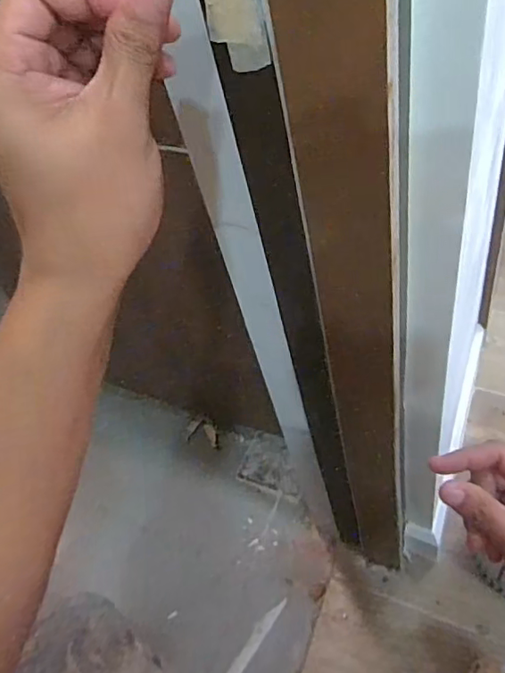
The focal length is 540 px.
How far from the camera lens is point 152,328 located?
1.174 metres

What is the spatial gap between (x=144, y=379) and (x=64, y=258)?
96.5cm

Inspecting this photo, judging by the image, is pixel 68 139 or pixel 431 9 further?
pixel 431 9

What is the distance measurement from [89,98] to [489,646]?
0.923 m

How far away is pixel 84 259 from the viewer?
241mm

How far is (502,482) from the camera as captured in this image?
1.295ft

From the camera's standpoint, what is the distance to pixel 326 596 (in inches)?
37.62

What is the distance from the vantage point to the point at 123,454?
46.26 inches

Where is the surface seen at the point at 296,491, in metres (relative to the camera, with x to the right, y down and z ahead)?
(0.090, 0.280, 1.074)

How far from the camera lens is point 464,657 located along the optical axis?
86.7cm

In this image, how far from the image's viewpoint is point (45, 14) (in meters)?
0.209

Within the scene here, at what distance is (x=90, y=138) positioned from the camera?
0.217 m

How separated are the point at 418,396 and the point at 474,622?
1.638 feet

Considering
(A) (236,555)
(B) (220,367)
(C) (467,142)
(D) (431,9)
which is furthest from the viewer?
(B) (220,367)

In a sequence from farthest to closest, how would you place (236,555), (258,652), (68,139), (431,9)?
(236,555)
(258,652)
(431,9)
(68,139)

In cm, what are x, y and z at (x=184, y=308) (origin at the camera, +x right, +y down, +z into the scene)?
(-13.7, -6.9, 116.3)

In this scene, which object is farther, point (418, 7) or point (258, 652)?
point (258, 652)

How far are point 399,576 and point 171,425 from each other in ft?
1.709

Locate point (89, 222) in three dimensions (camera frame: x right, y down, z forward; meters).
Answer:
(-0.067, -0.050, 0.232)

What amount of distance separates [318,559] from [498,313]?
0.617m

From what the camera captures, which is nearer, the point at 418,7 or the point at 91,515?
the point at 418,7

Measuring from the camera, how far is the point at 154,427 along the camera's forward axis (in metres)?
1.184

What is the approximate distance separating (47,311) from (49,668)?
38.8 cm
